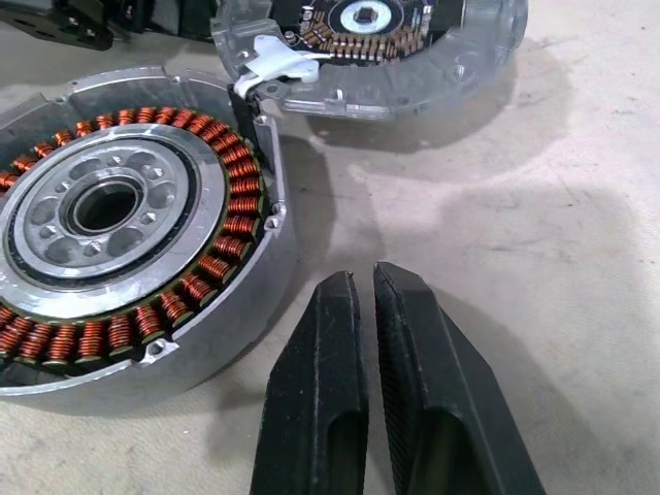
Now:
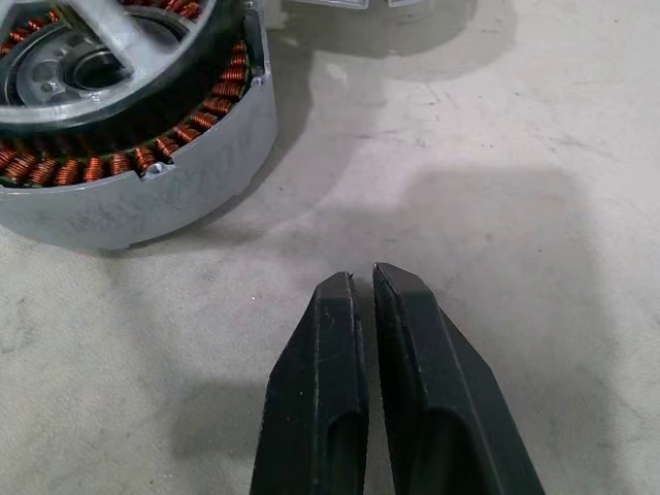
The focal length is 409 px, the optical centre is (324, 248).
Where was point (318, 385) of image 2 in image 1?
on the gripper
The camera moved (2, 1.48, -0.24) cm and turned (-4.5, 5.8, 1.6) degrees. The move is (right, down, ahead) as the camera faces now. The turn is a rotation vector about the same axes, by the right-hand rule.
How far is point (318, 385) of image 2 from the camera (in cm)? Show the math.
In image 1: it moves with the camera, so can't triangulate
Estimated depth ≈ 6.1 cm
